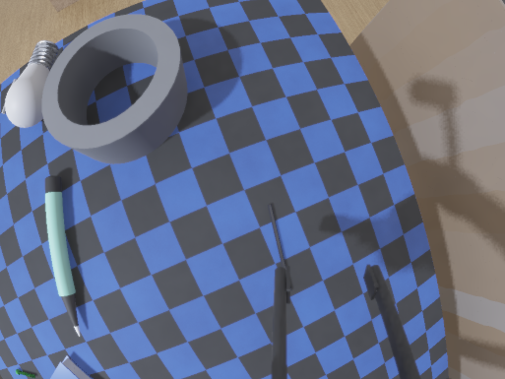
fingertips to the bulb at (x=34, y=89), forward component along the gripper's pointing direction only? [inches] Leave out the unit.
1.5
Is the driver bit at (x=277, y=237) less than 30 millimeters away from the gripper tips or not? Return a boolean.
false
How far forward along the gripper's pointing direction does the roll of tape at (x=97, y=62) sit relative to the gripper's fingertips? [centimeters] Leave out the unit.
7.4
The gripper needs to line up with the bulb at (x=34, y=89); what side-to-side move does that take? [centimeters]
21.6 to the left
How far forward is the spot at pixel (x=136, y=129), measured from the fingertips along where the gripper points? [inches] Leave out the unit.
1.1
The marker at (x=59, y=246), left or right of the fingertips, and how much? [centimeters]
19.4 to the left
